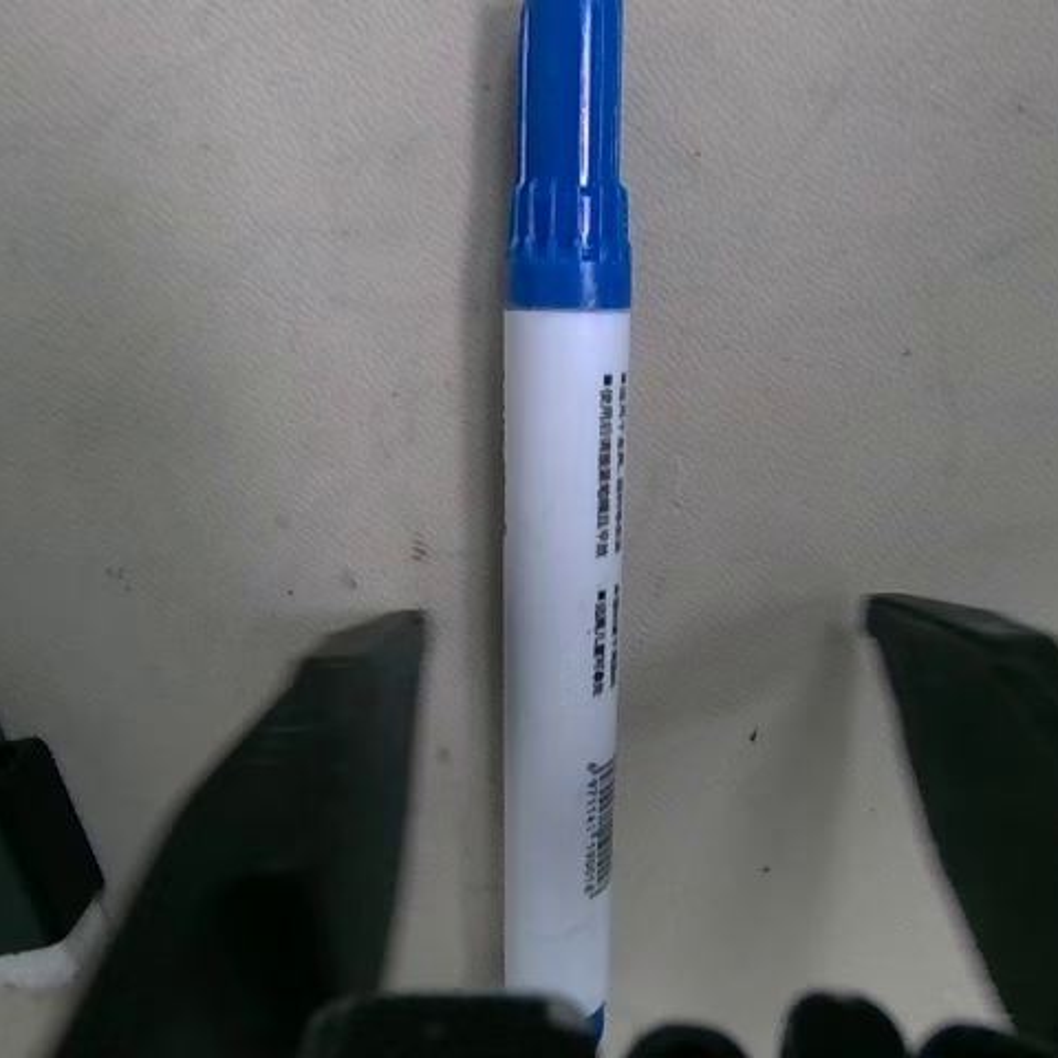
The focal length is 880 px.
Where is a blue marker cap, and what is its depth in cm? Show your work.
Location: (567, 263)
Edge pixels: (519, 155), (620, 155)
Size in pixels = 620 − 519 = 101 px
True size ≈ 1.0 cm
Depth = focal length × true size / size in pixels = 880 × 1.0 / 101 = 8.7 cm
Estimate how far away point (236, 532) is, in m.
0.101
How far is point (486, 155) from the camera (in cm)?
9.0
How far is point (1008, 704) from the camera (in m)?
0.077
